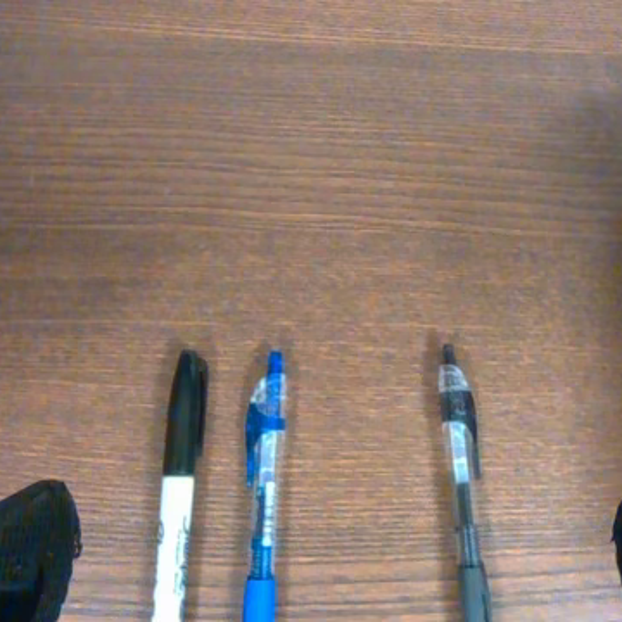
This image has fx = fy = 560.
Q1. For someone being photographed and looking back at this camera, is the dark slim pen at [455, 396] on their left or right?
A1. left

Q2. If this image were mirrored left-to-right, would the dark slim pen at [455, 396] then be to the right or left of the blue pen at [263, 412]?
A2. left

